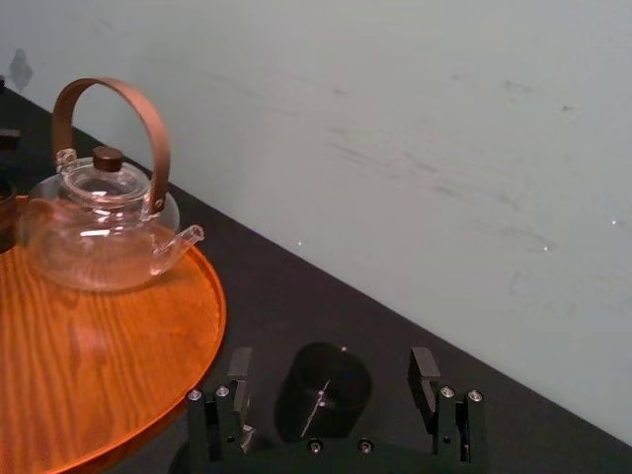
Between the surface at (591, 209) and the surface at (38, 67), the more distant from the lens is the surface at (38, 67).
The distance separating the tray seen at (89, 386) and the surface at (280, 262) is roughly 27.4 centimeters.
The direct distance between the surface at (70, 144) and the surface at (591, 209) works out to 52.0 centimeters.
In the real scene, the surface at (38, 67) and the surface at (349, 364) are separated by 78.1 centimeters, point to point.
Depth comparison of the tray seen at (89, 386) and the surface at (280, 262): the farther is the surface at (280, 262).
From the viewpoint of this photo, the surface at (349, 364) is 33.3 centimeters away.
